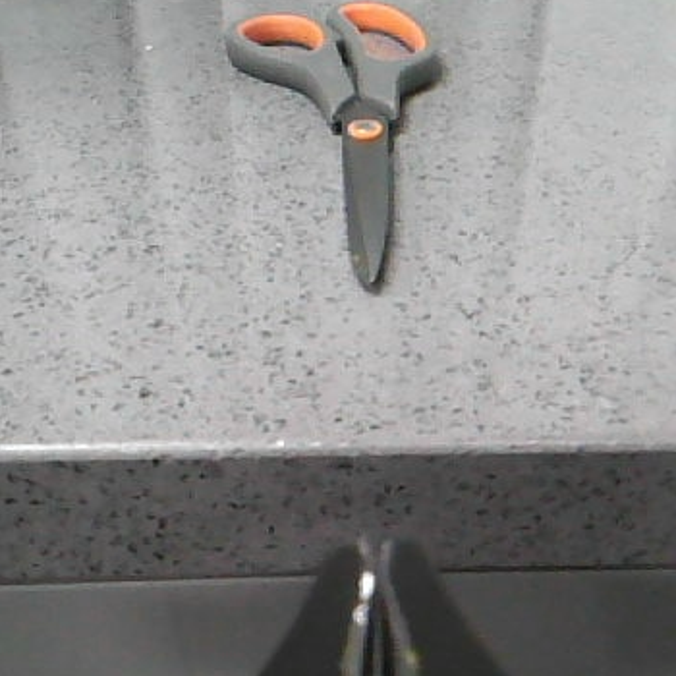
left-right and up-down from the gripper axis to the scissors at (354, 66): 0.005 meters left and 0.048 meters up
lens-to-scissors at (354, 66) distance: 0.341 meters
